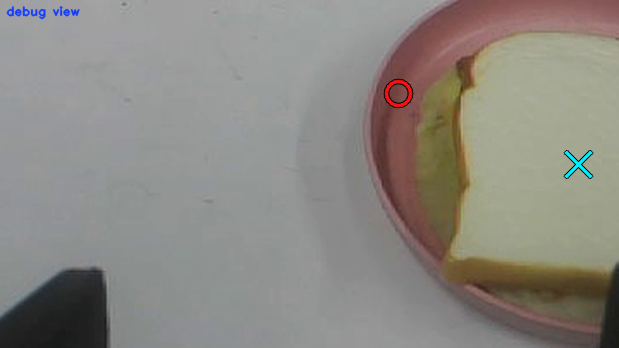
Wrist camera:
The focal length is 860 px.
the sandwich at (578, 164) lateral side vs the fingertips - Right
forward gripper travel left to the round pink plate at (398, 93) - 31 centimeters
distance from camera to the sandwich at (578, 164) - 37 centimeters
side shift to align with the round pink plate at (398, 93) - Right: 3 centimeters
